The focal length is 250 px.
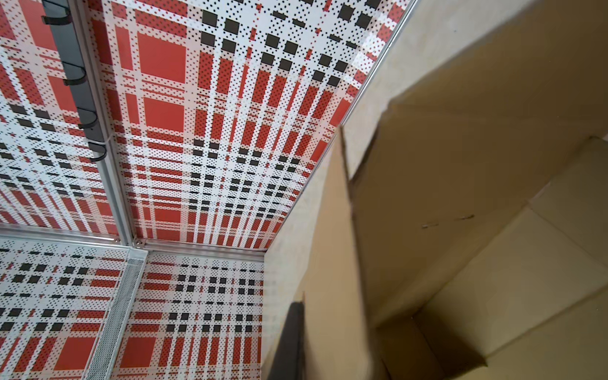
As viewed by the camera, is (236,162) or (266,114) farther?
(236,162)

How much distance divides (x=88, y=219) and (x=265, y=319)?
0.601m

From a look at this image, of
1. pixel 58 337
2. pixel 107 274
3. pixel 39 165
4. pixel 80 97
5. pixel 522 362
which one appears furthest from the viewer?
pixel 107 274

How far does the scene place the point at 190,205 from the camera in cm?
73.6

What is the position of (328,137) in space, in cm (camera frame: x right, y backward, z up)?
(6.1, -59.0, 12.0)

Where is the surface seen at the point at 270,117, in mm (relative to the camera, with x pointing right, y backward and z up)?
(-72, -536, 149)

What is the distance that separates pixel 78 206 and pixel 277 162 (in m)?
0.569

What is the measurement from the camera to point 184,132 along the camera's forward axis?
1.762ft

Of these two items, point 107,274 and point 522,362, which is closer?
point 522,362

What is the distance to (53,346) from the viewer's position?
25.77 inches

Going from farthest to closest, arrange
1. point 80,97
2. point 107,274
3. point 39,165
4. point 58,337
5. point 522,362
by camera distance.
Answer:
point 107,274, point 58,337, point 39,165, point 80,97, point 522,362

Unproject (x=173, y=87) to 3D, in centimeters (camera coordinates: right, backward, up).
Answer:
(-24.6, -45.5, 18.1)

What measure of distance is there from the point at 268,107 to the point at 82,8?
1.003 ft

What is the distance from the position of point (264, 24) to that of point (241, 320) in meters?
0.820

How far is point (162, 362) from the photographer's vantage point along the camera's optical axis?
718mm

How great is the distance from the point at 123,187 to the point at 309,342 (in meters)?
0.727

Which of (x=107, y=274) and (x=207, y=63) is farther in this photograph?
(x=107, y=274)

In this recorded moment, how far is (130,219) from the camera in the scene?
2.402 feet

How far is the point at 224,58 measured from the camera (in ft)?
1.400

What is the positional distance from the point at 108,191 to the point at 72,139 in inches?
5.35

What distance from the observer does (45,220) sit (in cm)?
71.8

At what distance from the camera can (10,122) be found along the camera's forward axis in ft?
1.519

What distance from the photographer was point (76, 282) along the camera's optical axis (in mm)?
740
